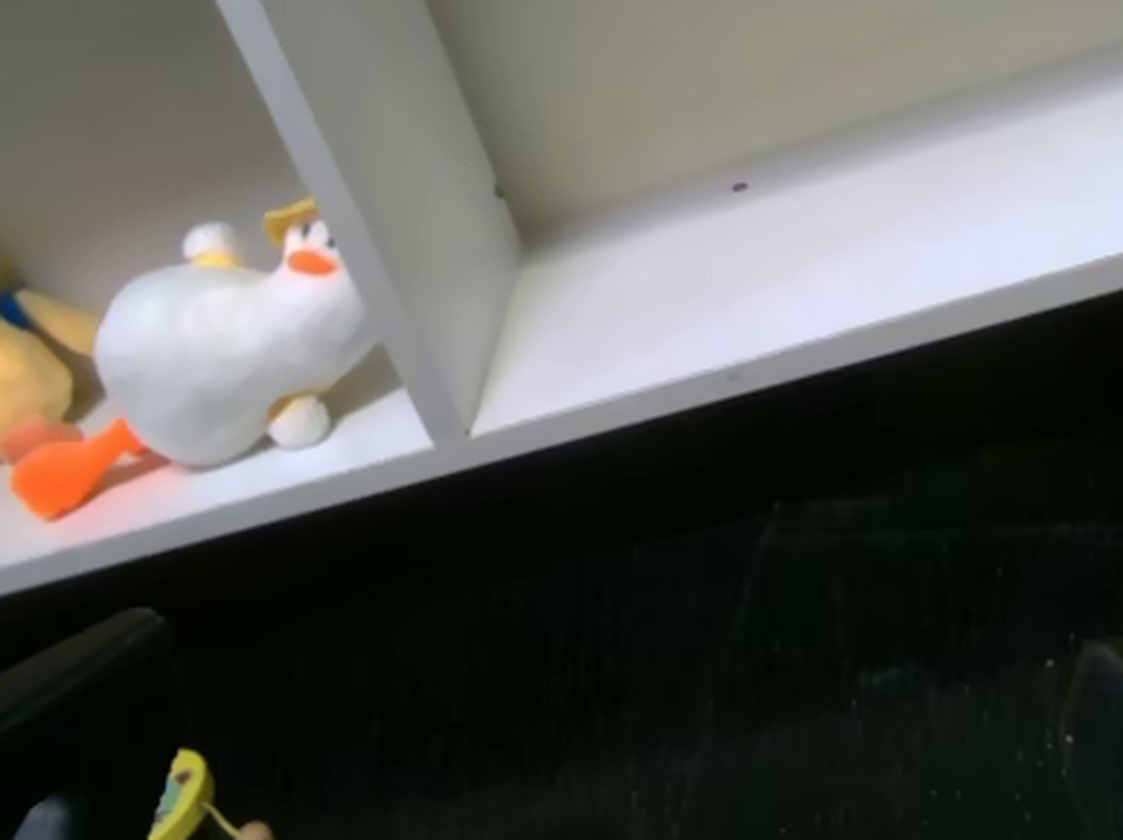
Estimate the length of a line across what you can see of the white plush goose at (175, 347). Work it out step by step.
Physical span ≈ 7.2 cm
Edge pixels: (154, 272), (209, 465)
Span in the image = √((209 − 154)² + (465 − 272)²) = 201 px
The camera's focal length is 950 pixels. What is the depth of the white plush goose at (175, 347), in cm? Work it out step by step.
Depth = focal length × physical span ÷ span in the image = 950 × 7.2 ÷ 201 = 34.0 cm
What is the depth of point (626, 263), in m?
0.393
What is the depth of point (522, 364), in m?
0.342
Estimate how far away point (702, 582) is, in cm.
32.9
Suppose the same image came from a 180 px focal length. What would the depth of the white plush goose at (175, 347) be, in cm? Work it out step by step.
Depth = focal length × physical span ÷ span in the image = 180 × 7.2 ÷ 201 = 6.4 cm
